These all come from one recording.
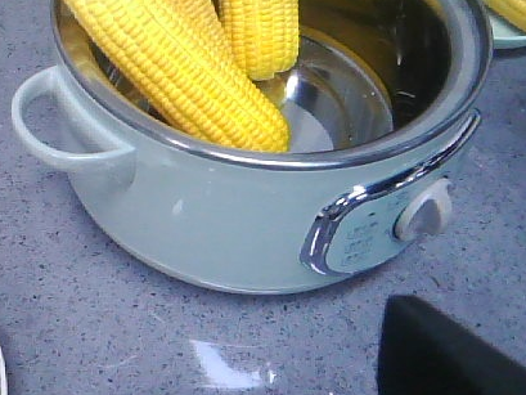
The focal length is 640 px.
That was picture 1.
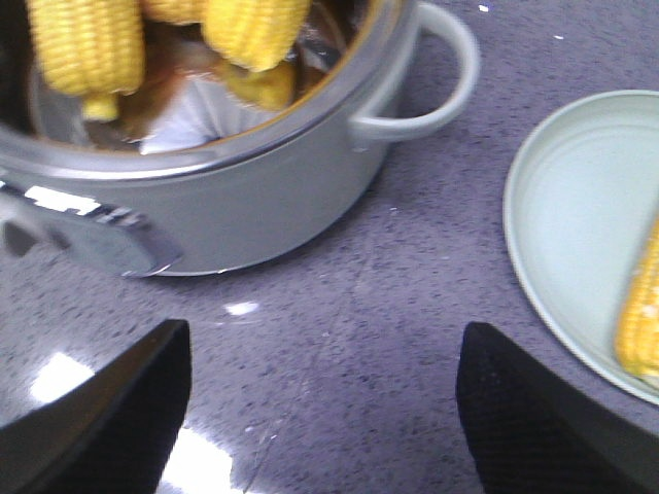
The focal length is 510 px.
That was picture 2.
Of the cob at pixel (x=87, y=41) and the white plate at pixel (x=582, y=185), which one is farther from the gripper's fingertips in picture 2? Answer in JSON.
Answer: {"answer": "white plate"}
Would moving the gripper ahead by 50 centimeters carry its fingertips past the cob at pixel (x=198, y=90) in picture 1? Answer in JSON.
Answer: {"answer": true}
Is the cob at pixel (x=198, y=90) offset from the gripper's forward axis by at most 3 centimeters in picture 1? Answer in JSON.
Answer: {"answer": true}
